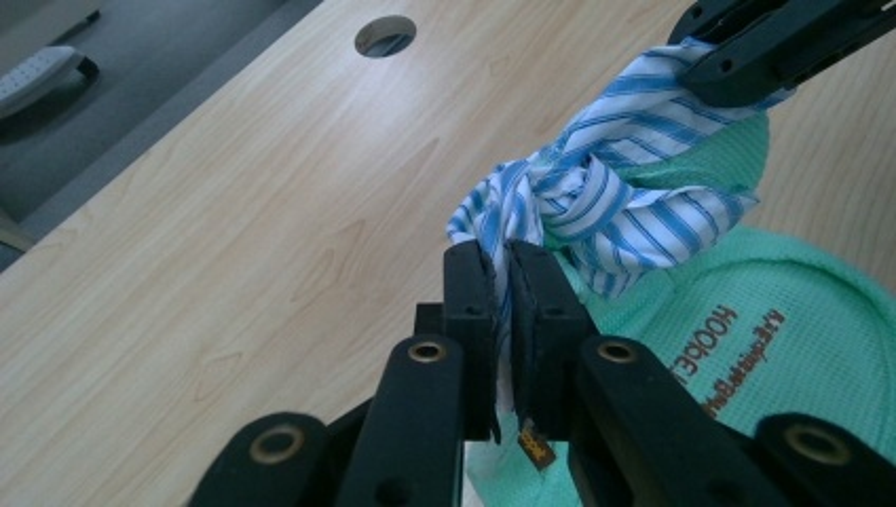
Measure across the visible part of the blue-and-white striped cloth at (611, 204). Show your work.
Real span ~ 4.3 cm
Opposite edges: (560, 138), (659, 267)
Apparent span = sqrt((659 - 560)**2 + (267 - 138)**2) = 163 px
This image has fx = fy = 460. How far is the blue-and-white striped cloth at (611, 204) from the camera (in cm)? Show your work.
Depth = focal length * real span / apparent span = 460 * 4.3 / 163 = 12.1 cm
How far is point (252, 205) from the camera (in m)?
0.291
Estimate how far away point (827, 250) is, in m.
0.216
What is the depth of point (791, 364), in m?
0.190
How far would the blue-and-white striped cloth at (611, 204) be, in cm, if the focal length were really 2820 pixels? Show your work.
Depth = focal length * real span / apparent span = 2820 * 4.3 / 163 = 74.4 cm
